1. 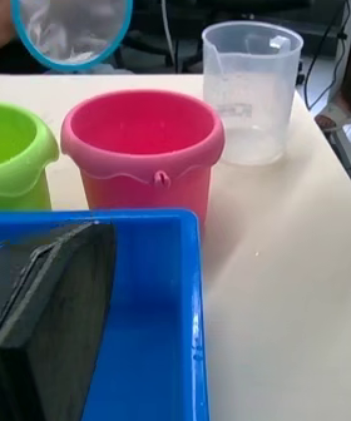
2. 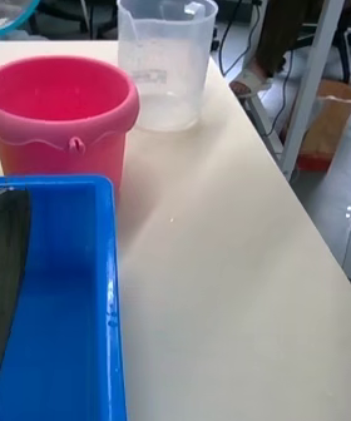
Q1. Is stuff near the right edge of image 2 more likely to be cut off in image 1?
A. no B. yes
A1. B

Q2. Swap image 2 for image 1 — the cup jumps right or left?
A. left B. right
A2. B

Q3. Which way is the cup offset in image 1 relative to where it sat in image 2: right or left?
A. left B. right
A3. B

